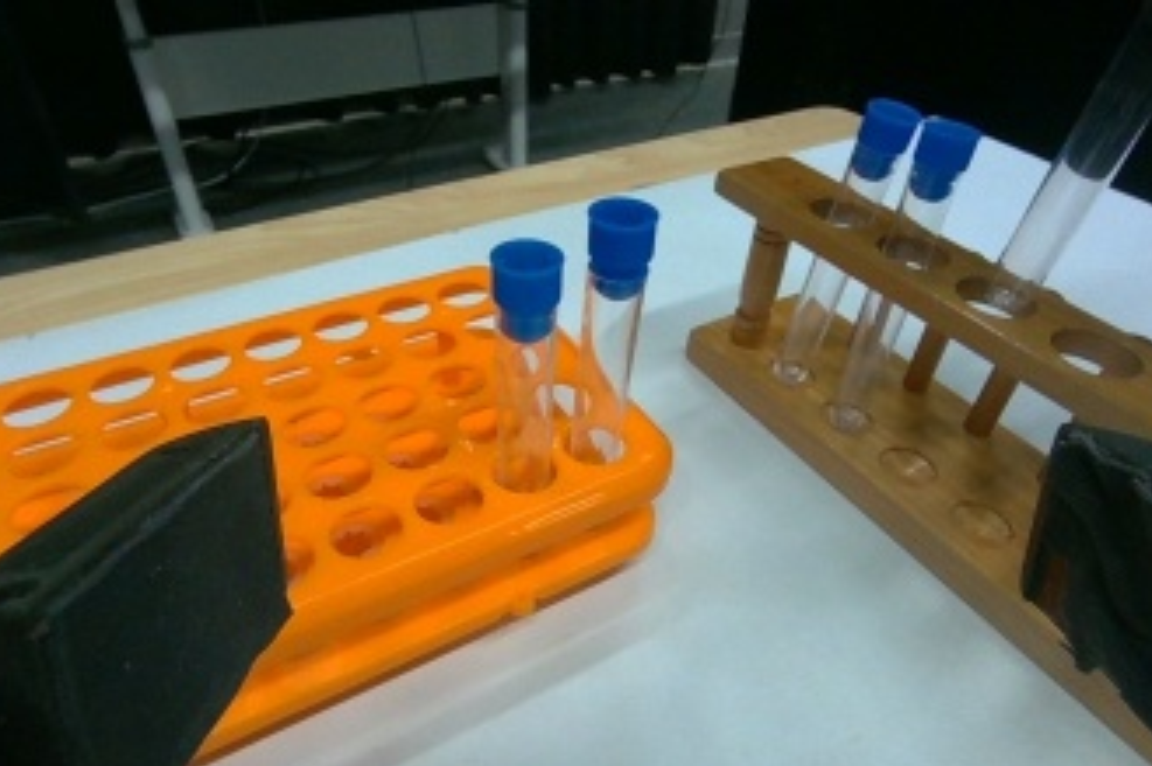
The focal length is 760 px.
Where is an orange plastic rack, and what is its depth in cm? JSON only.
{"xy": [428, 554], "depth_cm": 18.6}
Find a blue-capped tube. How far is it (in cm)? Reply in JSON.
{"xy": [526, 260], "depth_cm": 17.0}
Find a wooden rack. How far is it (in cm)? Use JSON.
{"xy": [933, 470], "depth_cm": 26.6}
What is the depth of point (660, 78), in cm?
255.8
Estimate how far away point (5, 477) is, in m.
0.198
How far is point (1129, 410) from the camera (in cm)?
18.2
